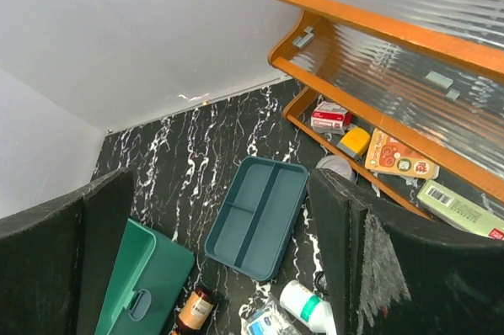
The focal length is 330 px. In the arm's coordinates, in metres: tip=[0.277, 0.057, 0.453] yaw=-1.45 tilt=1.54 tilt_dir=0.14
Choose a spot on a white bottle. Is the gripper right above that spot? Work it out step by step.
White bottle: at (308, 309)
Where the gripper would land: (397, 311)
Gap right in the image: about -0.111 m
Gap up in the image: about 0.009 m
Image right, in the arm's axes = (cos(yaw), sin(yaw)) = (cos(-1.45), sin(-1.45)) = (0.121, -0.993)
Image up, in the arm's axes = (-sin(yaw), cos(yaw)) = (0.993, 0.121)
Move = gap right * image right + gap up * image up = -0.111 * (0.121, -0.993) + 0.009 * (0.993, 0.121) = (-0.004, 0.111) m
Target = tip + move = (0.277, 0.057) + (-0.004, 0.111) = (0.273, 0.168) m
Length of the move = sqrt((-0.004)^2 + 0.111^2) = 0.111 m
Lined up (within 0.02 m)? 0.111 >= 0.02, so no
